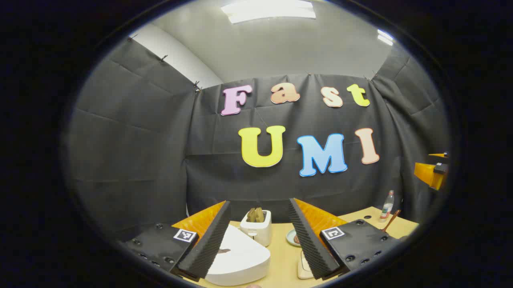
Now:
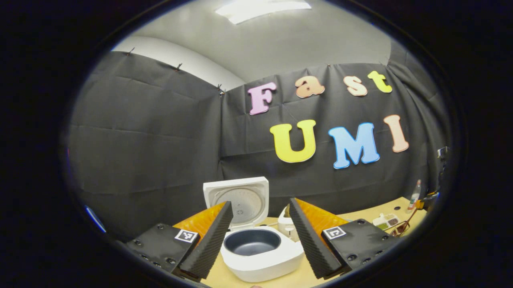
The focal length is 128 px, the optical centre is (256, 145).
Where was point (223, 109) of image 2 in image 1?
[195, 106]
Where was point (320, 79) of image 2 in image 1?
[298, 86]
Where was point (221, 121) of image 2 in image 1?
[191, 119]
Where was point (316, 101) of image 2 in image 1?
[289, 108]
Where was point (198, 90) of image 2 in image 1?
[175, 84]
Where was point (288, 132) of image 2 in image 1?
[257, 136]
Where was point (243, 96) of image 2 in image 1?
[217, 96]
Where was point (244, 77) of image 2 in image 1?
[223, 77]
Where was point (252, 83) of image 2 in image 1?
[229, 83]
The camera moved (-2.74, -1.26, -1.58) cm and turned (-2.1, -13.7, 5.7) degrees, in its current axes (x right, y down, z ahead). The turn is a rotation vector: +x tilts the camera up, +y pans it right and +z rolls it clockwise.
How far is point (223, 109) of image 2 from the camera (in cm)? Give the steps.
In image 1: (195, 106)
Lens distortion: too large to triangulate
Depth by eye ≈ 139.4 cm
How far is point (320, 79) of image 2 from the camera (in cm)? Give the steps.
In image 1: (298, 86)
Lens distortion: too large to triangulate
Depth by eye ≈ 86.6 cm
